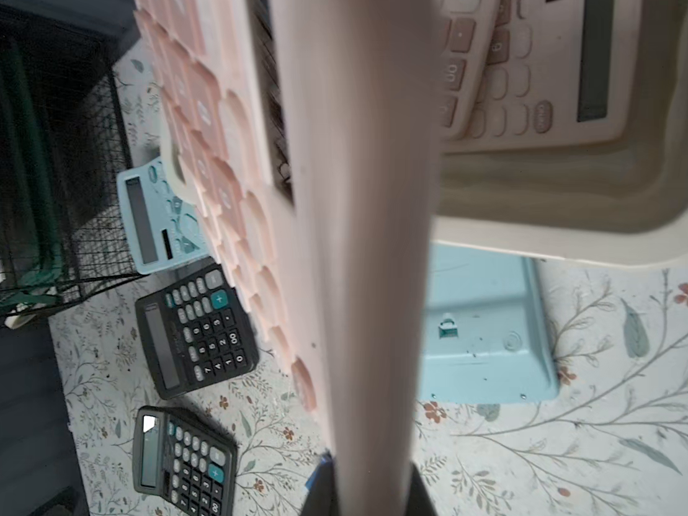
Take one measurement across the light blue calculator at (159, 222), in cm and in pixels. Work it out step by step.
True span: about 12.0 cm
Endpoints: (141, 166), (174, 266)
Apparent span = sqrt((174 - 141)^2 + (266 - 166)^2) = 105 px
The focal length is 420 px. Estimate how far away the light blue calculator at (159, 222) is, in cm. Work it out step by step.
Distance = focal length * true span / apparent span = 420 * 12.0 / 105 = 48.0 cm
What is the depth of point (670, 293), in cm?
25.6
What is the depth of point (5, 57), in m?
0.487
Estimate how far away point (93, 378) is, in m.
0.720
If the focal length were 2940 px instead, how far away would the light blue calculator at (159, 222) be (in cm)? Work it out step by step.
Distance = focal length * true span / apparent span = 2940 * 12.0 / 105 = 336.0 cm
